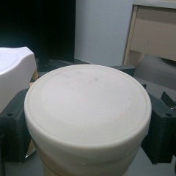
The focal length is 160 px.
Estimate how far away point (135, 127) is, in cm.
6.2
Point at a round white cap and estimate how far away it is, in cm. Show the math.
Location: (88, 106)
Edge pixels: (26, 120), (149, 120)
Apparent span = 149 - 26 = 123 px
Real span: about 5.2 cm
Depth = focal length * real span / apparent span = 160 * 5.2 / 123 = 6.8 cm
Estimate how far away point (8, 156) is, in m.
0.079
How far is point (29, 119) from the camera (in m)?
0.069
